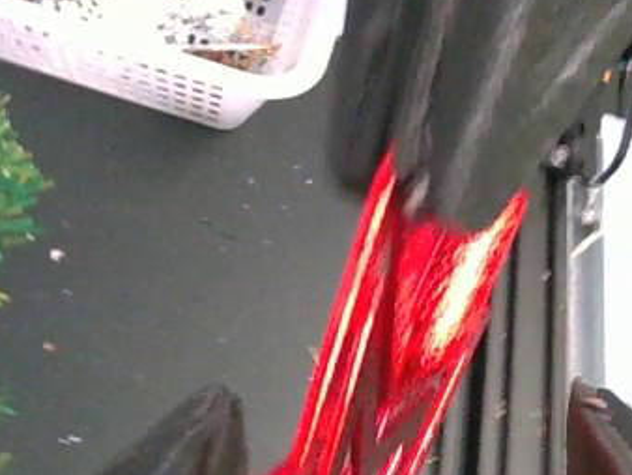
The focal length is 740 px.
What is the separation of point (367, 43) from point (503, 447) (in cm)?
43.2

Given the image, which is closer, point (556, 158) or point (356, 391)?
point (356, 391)

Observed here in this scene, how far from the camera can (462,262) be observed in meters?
0.080

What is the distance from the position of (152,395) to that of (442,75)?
383 millimetres

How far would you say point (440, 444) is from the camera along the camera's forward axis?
447 mm

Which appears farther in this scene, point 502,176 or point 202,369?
point 202,369

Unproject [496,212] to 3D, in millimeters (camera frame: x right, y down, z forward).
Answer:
(18, -2, 71)

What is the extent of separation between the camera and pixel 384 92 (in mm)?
65

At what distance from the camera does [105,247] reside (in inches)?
17.57

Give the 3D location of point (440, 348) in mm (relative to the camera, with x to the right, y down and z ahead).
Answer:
(14, 12, 83)

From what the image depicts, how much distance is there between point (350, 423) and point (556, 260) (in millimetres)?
474

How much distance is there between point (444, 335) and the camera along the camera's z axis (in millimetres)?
82

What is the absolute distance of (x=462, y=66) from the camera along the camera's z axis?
6.0cm

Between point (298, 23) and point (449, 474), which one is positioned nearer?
point (449, 474)

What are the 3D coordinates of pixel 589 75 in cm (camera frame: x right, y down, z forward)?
(2.9, -1.7, 7.4)

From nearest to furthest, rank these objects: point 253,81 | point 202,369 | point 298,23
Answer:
point 253,81 → point 202,369 → point 298,23

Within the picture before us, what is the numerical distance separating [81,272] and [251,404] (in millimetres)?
122

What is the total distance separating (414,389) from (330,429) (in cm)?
1.3

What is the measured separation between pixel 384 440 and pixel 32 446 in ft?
1.169

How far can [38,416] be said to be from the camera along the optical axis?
1.315 feet

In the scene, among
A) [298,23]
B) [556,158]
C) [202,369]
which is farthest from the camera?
[556,158]

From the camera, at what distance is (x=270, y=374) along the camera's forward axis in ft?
1.435

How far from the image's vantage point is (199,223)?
1.531ft
